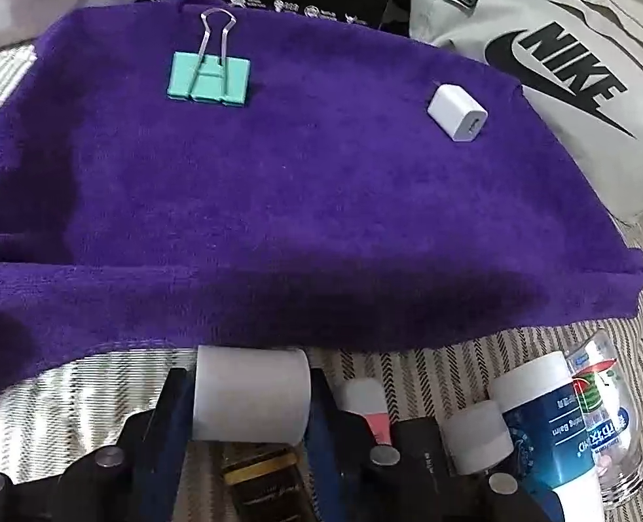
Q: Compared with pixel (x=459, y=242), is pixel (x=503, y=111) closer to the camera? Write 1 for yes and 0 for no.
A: 0
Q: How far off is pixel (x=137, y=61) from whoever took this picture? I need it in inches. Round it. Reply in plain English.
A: About 8 in.
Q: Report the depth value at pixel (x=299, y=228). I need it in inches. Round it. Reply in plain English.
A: Approximately 7 in.
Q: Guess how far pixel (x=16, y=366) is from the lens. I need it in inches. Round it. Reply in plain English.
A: Roughly 4 in from the viewpoint.
